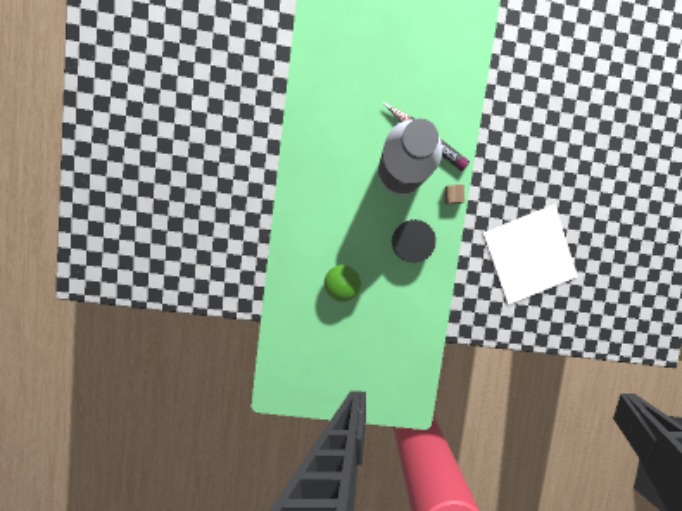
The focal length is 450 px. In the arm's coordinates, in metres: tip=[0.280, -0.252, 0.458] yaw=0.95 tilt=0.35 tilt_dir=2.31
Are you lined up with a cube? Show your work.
Cube: at (454, 194)
Going straight down, the gripper lands at: (389, 289)
Offset right in the picture ≈ 0.072 m
Offset up in the picture ≈ 0.112 m
Picture right, in the arm's axes = (cos(yaw), sin(yaw)) = (cos(0.95), sin(0.95)) = (0.582, 0.813)
Picture up, in the arm's axes = (-sin(yaw), cos(yaw)) = (-0.813, 0.582)
Move = offset right × picture right + offset up × picture up = 0.072 × (0.582, 0.813) + 0.112 × (-0.813, 0.582) = (-0.049, 0.124) m
Goal = tip + move = (0.280, -0.252) + (-0.049, 0.124) = (0.231, -0.128) m
Distance to move = √((-0.049)² + 0.124²) = 0.133 m
Lined up (within 0.02 m)? 0.133 ≥ 0.02, so no
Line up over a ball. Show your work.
Ball: at (342, 283)
Going straight down, the gripper lands at: (389, 289)
Offset right in the picture ≈ -0.054 m
Offset up in the picture ≈ 0.009 m
Picture right, in the arm's axes = (cos(yaw), sin(yaw)) = (cos(0.95), sin(0.95)) = (0.582, 0.813)
Picture up, in the arm's axes = (-sin(yaw), cos(yaw)) = (-0.813, 0.582)
Move = offset right × picture right + offset up × picture up = -0.054 × (0.582, 0.813) + 0.009 × (-0.813, 0.582) = (-0.039, -0.039) m
Goal = tip + move = (0.280, -0.252) + (-0.039, -0.039) = (0.241, -0.291) m
Distance to move = √((-0.039)² + (-0.039)²) = 0.055 m
Lined up before moving (within 0.02 m)? 0.055 ≥ 0.02, so no
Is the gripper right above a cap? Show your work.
Cap: at (413, 240)
Going straight down, the gripper lands at: (389, 289)
Offset right in the picture ≈ 0.024 m
Offset up in the picture ≈ 0.058 m
Picture right, in the arm's axes = (cos(yaw), sin(yaw)) = (cos(0.95), sin(0.95)) = (0.582, 0.813)
Picture up, in the arm's axes = (-sin(yaw), cos(yaw)) = (-0.813, 0.582)
Move = offset right × picture right + offset up × picture up = 0.024 × (0.582, 0.813) + 0.058 × (-0.813, 0.582) = (-0.033, 0.053) m
Goal = tip + move = (0.280, -0.252) + (-0.033, 0.053) = (0.247, -0.199) m
Distance to move = √((-0.033)² + 0.053²) = 0.062 m
Lined up (within 0.02 m)? 0.062 ≥ 0.02, so no
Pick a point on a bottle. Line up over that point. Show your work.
Bottle: at (410, 156)
Going straight down, the gripper lands at: (389, 289)
Offset right in the picture ≈ 0.004 m
Offset up in the picture ≈ 0.126 m
Picture right, in the arm's axes = (cos(yaw), sin(yaw)) = (cos(0.95), sin(0.95)) = (0.582, 0.813)
Picture up, in the arm's axes = (-sin(yaw), cos(yaw)) = (-0.813, 0.582)
Move = offset right × picture right + offset up × picture up = 0.004 × (0.582, 0.813) + 0.126 × (-0.813, 0.582) = (-0.100, 0.077) m
Goal = tip + move = (0.280, -0.252) + (-0.100, 0.077) = (0.180, -0.175) m
Distance to move = √((-0.100)² + 0.077²) = 0.126 m
Lined up before moving (within 0.02 m)? 0.126 ≥ 0.02, so no
